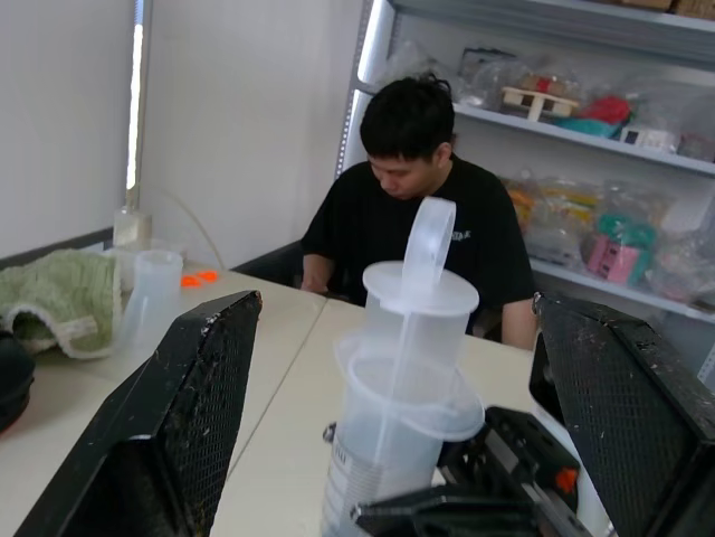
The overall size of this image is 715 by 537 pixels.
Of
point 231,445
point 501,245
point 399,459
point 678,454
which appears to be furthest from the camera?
point 501,245

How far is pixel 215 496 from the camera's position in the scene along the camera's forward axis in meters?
0.074

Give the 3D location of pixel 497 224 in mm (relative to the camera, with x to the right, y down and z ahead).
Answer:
(321, -108, 997)

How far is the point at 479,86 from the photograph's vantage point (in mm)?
1529

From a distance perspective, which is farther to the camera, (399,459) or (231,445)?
(399,459)

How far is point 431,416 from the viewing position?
178 mm

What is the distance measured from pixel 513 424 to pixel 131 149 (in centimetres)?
109.8

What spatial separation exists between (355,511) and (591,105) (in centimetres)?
180.1

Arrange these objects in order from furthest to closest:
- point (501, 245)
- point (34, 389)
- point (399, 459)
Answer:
point (501, 245), point (34, 389), point (399, 459)

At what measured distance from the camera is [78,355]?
1.523 ft

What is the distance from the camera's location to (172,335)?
7.3cm

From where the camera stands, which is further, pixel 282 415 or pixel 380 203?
pixel 380 203

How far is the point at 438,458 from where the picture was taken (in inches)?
7.43

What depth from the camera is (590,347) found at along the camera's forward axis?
81 millimetres

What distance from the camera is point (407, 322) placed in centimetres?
16.2

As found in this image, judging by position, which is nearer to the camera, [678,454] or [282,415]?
[678,454]

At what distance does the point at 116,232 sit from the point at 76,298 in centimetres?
23.7

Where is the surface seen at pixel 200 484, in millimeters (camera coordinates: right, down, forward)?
(-24, 33, 67)

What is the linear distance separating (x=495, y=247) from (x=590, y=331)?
3.164ft

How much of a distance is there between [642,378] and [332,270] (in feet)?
3.550

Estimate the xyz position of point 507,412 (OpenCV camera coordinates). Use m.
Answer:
(0.068, 0.064, 0.197)

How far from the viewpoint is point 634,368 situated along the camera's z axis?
69 millimetres
